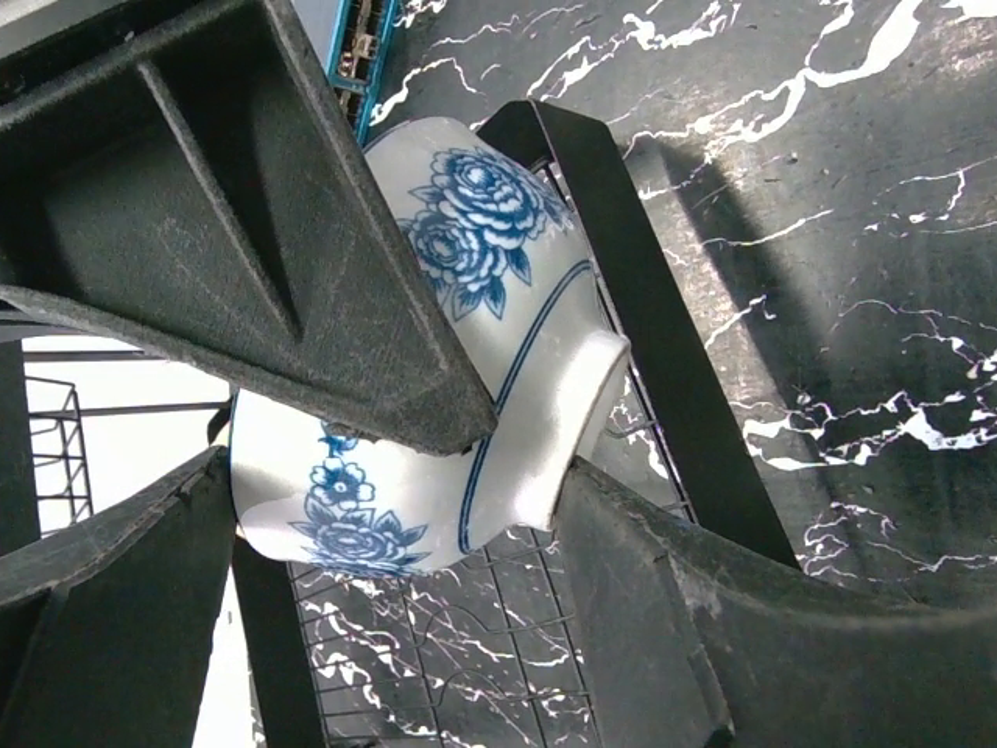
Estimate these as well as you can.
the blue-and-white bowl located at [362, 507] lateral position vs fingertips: left: 0.6 cm
